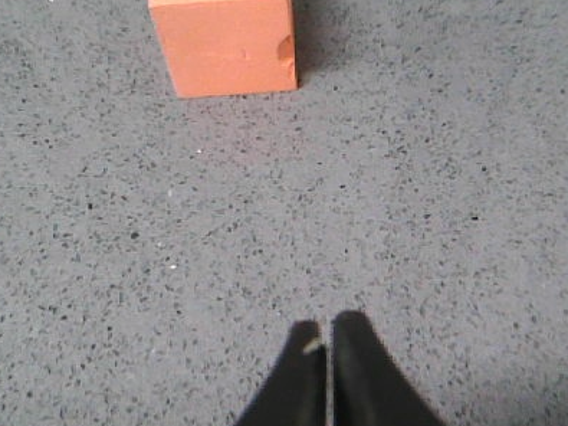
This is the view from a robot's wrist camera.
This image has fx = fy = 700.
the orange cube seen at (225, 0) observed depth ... 30 cm
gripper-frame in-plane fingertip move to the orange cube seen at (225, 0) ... 4 cm left; 4 cm up
